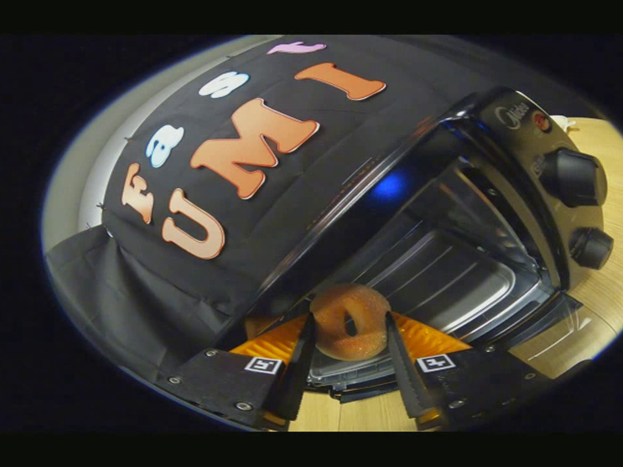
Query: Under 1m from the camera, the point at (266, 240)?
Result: Yes.
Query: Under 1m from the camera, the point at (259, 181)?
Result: Yes.
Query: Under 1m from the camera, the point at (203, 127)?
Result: Yes.
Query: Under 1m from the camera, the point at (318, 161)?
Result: Yes.
